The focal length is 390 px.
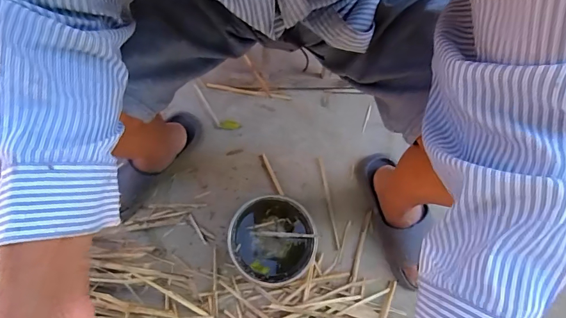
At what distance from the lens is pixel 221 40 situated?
0.51m

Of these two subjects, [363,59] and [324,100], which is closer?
[363,59]

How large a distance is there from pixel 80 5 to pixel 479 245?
0.36 meters

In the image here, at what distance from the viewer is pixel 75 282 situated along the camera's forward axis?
0.935 feet

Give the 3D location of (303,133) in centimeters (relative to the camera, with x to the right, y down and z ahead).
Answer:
(4.5, -5.9, 89.2)

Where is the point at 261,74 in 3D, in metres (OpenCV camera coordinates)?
(-0.048, -0.185, 0.863)

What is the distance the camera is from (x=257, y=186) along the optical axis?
0.83 metres

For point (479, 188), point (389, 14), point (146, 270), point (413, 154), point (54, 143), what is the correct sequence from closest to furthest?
point (54, 143) → point (479, 188) → point (389, 14) → point (413, 154) → point (146, 270)

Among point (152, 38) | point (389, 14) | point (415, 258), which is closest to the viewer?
point (152, 38)

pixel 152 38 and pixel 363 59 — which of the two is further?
pixel 363 59

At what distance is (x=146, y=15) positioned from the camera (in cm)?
40.2

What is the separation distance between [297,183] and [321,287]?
0.696 feet

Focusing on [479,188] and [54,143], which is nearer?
[54,143]

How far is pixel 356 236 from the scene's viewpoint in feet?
2.66

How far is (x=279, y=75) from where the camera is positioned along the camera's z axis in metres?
0.87

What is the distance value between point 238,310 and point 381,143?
1.479ft

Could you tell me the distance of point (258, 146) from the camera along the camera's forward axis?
2.811 feet

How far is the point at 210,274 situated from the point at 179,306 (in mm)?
82

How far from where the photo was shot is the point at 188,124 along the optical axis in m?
0.82

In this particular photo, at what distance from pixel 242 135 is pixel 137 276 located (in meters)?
0.35

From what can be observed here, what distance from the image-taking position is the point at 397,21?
0.45 meters

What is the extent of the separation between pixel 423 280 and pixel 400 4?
0.30m

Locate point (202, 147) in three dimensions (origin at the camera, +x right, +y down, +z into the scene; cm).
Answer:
(-17.2, -2.4, 82.7)
